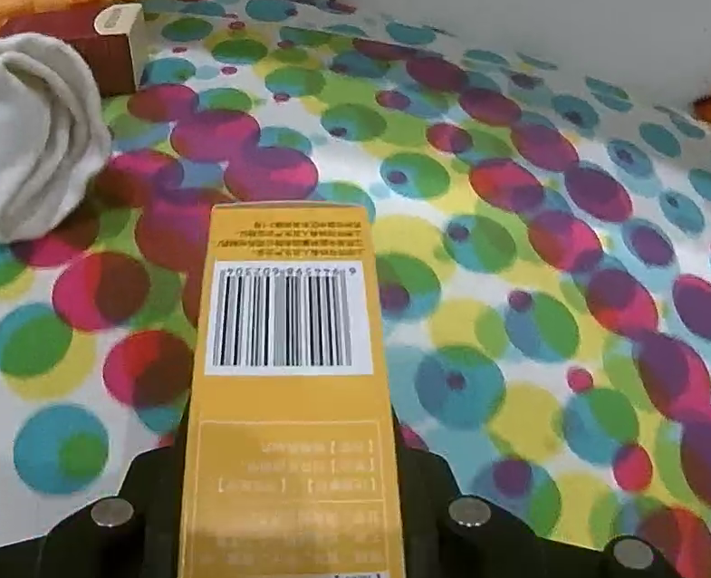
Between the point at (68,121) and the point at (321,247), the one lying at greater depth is the point at (68,121).
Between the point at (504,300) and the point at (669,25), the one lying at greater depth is the point at (669,25).
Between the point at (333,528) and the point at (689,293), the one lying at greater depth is the point at (689,293).
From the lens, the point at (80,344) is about 13cm away.
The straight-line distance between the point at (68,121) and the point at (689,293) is 21cm.
